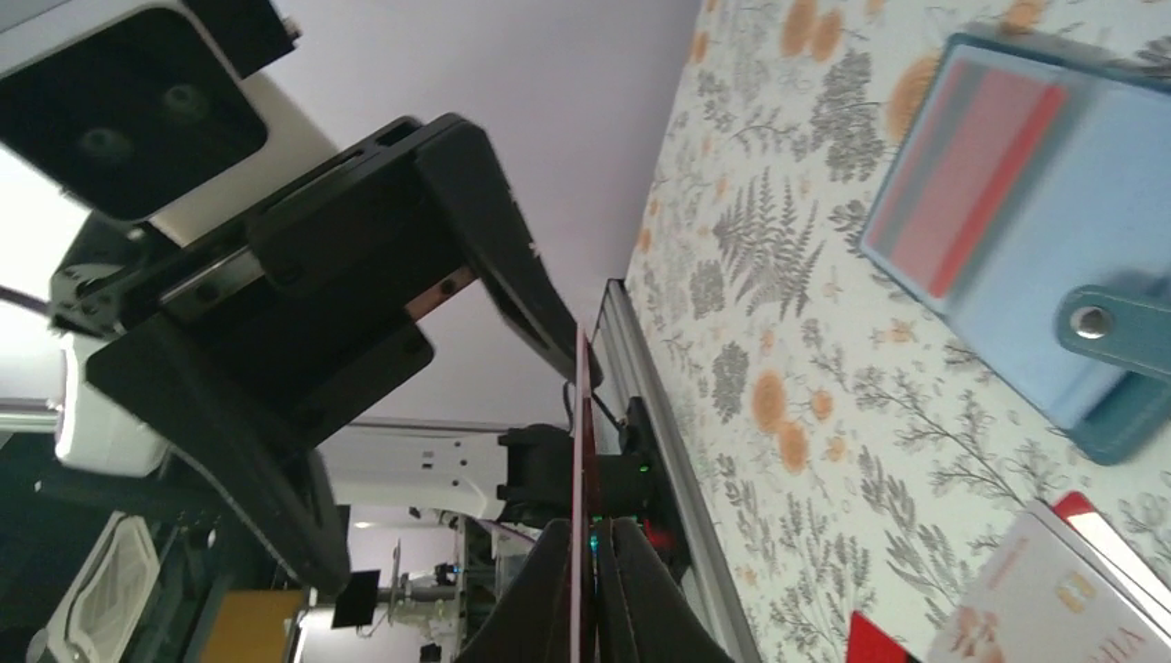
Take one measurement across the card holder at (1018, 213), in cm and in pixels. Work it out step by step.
Physical size ~ 10.9 cm
Edge pixels: (1003, 377), (1080, 66)
Size in pixels = sqrt((1080 - 1003)**2 + (377 - 66)**2) = 320 px
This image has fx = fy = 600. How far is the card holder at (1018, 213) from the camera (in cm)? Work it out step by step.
Distance = focal length * physical size / size in pixels = 600 * 10.9 / 320 = 20.4 cm
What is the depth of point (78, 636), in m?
3.089
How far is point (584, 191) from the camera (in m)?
0.717
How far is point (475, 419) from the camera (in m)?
0.910
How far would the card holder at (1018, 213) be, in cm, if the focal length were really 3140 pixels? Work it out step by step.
Distance = focal length * physical size / size in pixels = 3140 * 10.9 / 320 = 107.0 cm
